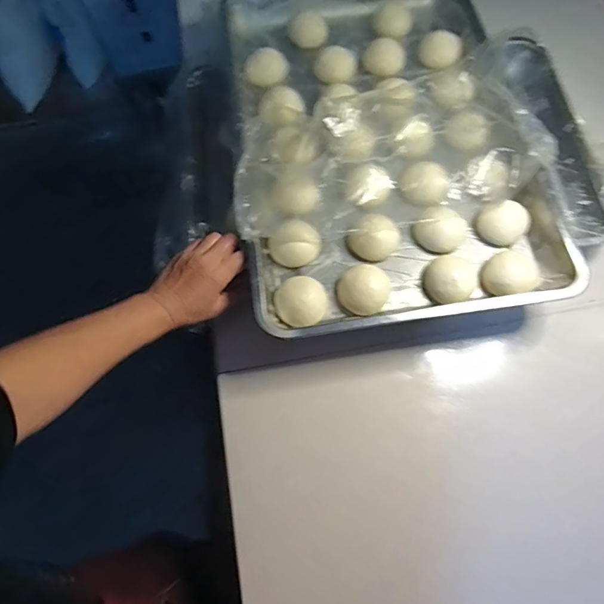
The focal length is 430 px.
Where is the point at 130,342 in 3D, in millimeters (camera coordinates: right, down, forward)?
(-181, 43, 451)

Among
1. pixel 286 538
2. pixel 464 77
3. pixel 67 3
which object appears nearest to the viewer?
pixel 286 538

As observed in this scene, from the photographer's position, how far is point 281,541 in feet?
1.634

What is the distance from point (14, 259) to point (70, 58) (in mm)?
913

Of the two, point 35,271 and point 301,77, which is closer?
point 301,77

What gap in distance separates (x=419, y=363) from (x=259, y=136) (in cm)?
37.0

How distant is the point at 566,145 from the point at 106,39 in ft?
5.336

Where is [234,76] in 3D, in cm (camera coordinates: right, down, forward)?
(-10.1, -33.8, 64.4)

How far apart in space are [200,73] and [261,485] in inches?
24.78

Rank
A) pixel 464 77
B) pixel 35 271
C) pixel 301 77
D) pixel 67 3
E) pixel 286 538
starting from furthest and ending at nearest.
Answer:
pixel 35 271
pixel 67 3
pixel 301 77
pixel 464 77
pixel 286 538

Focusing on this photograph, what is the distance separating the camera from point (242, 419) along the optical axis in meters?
0.536

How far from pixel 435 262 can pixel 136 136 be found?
63.46 inches

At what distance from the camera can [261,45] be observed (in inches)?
26.91

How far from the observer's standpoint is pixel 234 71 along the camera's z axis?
64.5cm

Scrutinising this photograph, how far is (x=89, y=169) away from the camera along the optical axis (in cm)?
187.4

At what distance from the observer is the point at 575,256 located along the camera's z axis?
0.523 meters

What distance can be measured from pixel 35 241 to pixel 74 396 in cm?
172.5

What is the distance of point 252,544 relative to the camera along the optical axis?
0.490m

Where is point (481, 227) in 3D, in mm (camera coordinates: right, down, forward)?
(239, -100, 570)

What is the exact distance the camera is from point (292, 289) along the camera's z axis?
51.4 cm

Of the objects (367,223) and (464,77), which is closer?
(367,223)

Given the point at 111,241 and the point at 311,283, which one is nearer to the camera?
the point at 311,283

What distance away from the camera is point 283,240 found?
0.551 metres
